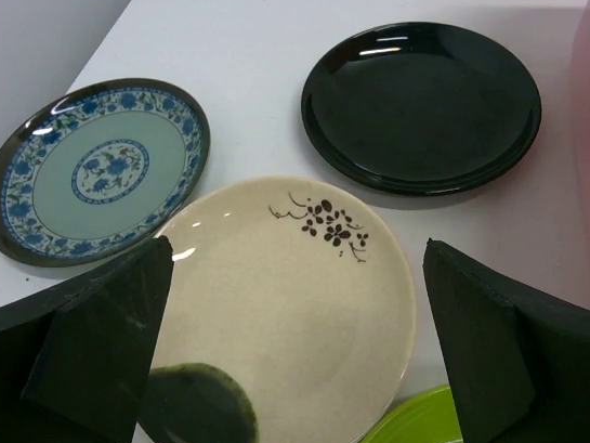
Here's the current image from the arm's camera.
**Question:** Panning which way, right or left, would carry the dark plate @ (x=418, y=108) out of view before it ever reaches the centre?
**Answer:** left

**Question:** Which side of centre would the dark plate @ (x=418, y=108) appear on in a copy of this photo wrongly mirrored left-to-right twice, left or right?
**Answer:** right

